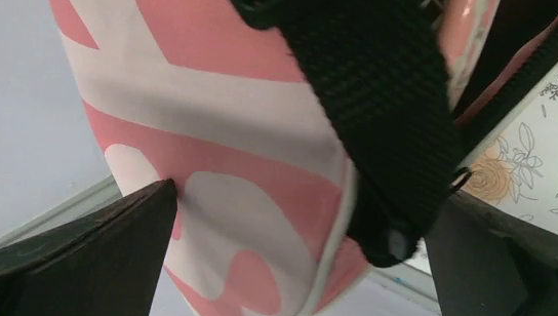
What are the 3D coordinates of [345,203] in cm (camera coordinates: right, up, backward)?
(1.5, -1.0, -10.1)

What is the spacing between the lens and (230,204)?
13.3 cm

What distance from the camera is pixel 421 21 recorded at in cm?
6.9

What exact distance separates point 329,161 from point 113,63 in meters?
0.082

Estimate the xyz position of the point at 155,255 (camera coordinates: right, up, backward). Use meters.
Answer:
(-0.037, -0.029, -0.135)

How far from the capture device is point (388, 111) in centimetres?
7.8

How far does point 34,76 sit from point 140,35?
494 mm

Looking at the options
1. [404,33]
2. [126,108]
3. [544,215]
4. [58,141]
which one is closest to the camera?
[404,33]

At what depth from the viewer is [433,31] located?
2.77 inches

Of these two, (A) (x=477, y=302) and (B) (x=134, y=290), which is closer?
(A) (x=477, y=302)

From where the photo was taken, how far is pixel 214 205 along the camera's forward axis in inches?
5.46

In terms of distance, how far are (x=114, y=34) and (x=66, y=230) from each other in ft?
0.198

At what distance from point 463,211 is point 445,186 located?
2.8cm

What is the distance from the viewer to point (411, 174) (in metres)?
0.086

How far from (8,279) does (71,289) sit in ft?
0.060

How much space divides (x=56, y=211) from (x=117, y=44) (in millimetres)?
561

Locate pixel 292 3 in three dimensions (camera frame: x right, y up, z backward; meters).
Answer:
(0.002, 0.025, -0.069)

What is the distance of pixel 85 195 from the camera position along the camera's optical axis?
65.0 cm

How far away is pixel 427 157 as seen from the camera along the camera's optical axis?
0.083 meters

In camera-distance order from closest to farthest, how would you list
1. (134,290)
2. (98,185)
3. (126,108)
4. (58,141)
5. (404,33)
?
(404,33), (134,290), (126,108), (58,141), (98,185)

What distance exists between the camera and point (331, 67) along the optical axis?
0.246ft

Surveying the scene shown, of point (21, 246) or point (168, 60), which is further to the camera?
point (168, 60)

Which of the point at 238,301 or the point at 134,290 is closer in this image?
the point at 134,290
